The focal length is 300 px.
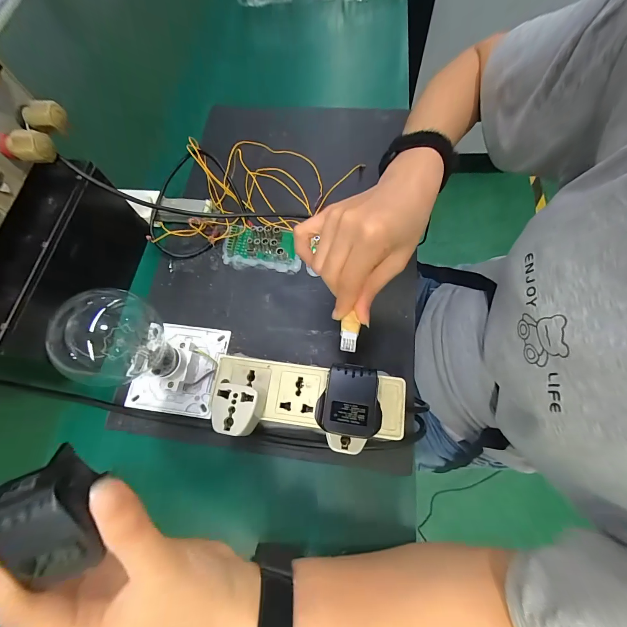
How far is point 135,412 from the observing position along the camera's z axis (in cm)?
29.5

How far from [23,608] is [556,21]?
466 millimetres

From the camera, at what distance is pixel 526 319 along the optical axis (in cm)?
24.9

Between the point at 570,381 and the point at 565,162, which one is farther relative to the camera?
the point at 565,162

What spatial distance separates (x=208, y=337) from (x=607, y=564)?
339mm

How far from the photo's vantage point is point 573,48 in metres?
0.197

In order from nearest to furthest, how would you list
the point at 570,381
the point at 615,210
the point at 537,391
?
1. the point at 615,210
2. the point at 570,381
3. the point at 537,391

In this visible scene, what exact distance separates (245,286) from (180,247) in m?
0.095

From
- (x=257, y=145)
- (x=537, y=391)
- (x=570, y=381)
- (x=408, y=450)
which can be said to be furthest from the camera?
(x=257, y=145)

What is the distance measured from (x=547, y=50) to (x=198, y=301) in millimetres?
367

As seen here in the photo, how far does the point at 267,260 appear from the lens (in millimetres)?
346

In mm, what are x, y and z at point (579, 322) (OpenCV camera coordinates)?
(186, 6, 213)

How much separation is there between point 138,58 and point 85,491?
5.116 feet

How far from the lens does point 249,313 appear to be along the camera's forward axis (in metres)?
0.331

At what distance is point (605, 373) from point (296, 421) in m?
0.217

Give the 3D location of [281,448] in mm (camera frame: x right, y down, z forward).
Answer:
(-29, 124, 279)

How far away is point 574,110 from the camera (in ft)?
0.703

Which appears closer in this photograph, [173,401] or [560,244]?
[560,244]

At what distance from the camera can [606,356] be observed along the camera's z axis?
0.193m

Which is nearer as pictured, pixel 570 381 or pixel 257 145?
pixel 570 381

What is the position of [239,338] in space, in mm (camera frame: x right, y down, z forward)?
(-78, 26, 321)

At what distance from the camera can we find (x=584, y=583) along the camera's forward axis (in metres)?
0.177

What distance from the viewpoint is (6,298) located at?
233mm
